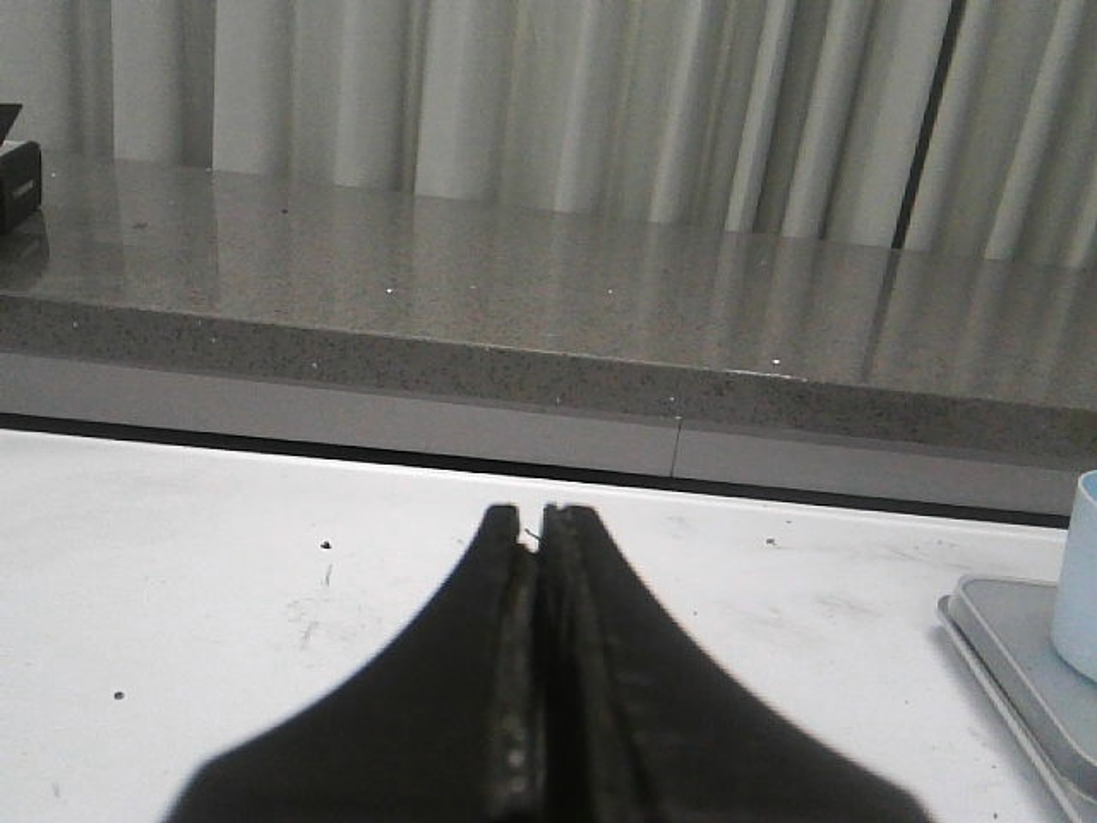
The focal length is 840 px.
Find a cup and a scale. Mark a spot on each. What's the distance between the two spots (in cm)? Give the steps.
Cup: at (1072, 595), depth ≈ 38.6 cm
Scale: at (996, 618), depth ≈ 42.4 cm
Difference across the image ≈ 2.5 cm
Depth difference = 42.4 - 38.6 = 3.8 cm
Total distance = √(difference across the image² + depth difference²) = √(2.5² + 3.8²) = 4.5 cm
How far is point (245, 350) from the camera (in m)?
0.569
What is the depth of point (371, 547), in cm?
49.1
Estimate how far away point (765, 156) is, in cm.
114.3
